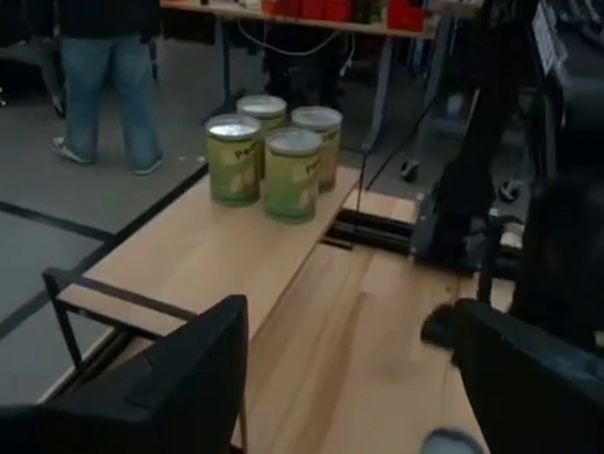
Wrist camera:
How distant is the person near (110,62) from point (518,0) (centimeters)? Answer in a sentence. A string stretched from point (518,0) to the person near (110,62) would measure 237.3cm.
Who is nearer to the camera, point (329,267) or the person near (110,62)? Answer in a sentence. Of point (329,267) and the person near (110,62), nearest the camera position is point (329,267).
Give me the range from the camera to point (8,138). [centimeters] Tell me briefly. The scene depth at point (8,138) is 317.3cm.
Depth to point (518,0), please. [centimeters] Tell me briefly. Looking through the camera, point (518,0) is about 44.6cm away.
the depth at point (149,397) (centimeters)? Tell me briefly. By my estimate, point (149,397) is 6.1cm from the camera.
Is point (119,63) nearer the camera than point (575,410) is? (yes/no) No.
Say the depth of point (130,390). [centimeters] Tell me briefly. The photo places point (130,390) at a depth of 6.4cm.
